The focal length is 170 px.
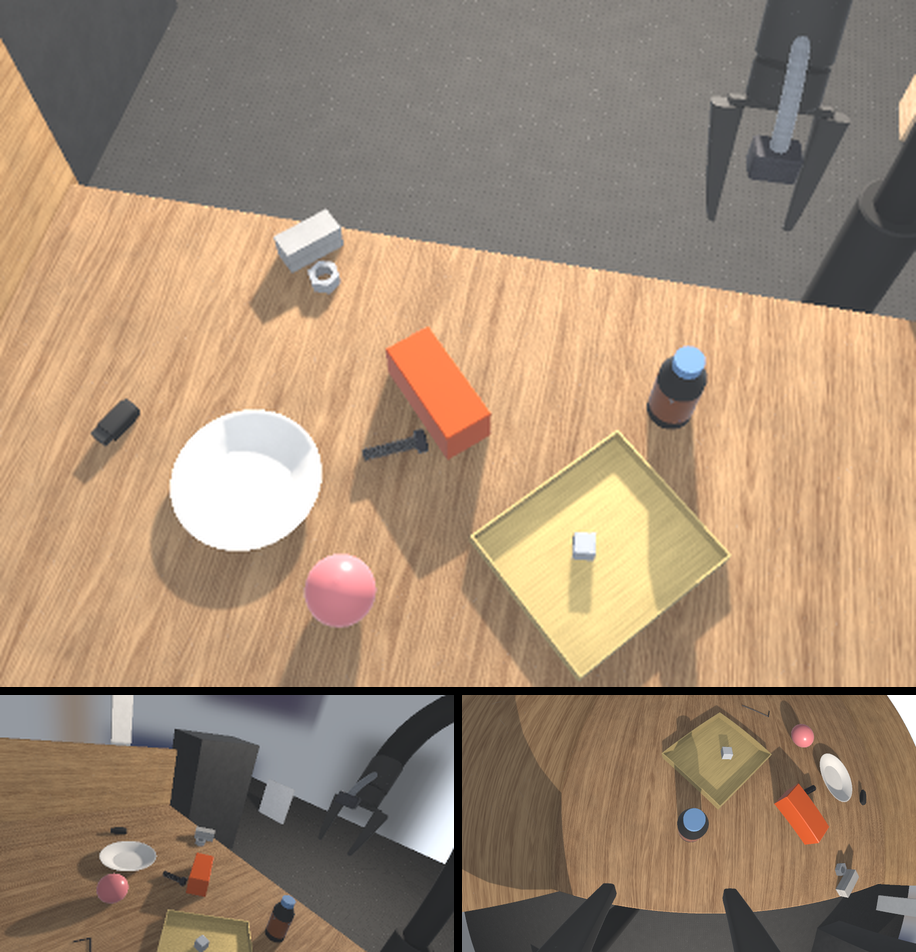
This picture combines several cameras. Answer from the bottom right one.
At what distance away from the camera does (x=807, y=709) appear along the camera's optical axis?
42.7cm

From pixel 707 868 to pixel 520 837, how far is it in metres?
0.376

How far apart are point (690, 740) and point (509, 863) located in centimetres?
45.7

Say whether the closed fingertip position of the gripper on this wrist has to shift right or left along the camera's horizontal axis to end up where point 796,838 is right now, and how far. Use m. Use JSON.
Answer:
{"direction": "right", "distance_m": 0.255}

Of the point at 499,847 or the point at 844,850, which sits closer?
the point at 499,847

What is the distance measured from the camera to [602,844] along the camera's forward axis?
0.327 meters

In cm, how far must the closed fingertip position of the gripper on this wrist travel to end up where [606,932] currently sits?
42.9

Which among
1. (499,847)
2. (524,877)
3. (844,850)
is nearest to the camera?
(499,847)

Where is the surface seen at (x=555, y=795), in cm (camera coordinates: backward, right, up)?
(-32.0, -31.4, 6.6)

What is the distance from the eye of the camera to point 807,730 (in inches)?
12.85

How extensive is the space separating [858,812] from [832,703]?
531 mm

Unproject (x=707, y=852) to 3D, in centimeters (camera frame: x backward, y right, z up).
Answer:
(-33.3, 3.6, -5.6)

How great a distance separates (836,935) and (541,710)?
2136mm

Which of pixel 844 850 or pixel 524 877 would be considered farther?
pixel 844 850

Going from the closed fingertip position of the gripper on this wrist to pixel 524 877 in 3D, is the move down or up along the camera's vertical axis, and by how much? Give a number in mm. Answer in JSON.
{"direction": "down", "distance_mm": 68}

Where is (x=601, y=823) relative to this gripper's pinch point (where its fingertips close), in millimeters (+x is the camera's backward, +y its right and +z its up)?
(-246, -173, 38)

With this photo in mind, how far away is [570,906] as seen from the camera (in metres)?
1.142

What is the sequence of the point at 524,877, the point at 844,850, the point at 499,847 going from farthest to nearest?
the point at 844,850 → the point at 524,877 → the point at 499,847

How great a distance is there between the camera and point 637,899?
0.311 metres

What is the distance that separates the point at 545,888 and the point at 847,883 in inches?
29.08

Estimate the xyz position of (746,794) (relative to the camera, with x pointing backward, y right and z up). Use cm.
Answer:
(-35.6, 12.4, 6.2)

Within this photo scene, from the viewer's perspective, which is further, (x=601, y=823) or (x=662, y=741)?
(x=662, y=741)

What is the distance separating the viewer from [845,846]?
345mm

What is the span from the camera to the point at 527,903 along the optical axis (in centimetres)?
110.2

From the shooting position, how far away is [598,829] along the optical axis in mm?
332

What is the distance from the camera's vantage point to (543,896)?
113.4 cm

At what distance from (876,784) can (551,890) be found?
3.758 ft
